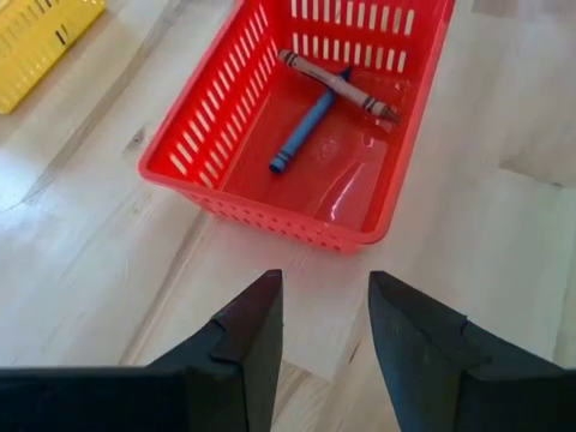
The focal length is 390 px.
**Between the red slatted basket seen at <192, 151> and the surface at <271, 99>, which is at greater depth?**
the surface at <271, 99>

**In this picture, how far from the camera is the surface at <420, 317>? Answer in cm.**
approximately 7.6cm

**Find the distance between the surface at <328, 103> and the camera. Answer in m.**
approximately 0.237m

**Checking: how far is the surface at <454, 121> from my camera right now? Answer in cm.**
approximately 23.0cm

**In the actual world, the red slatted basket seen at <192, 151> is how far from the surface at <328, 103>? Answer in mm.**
approximately 89mm

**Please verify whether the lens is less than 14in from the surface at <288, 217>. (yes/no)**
yes

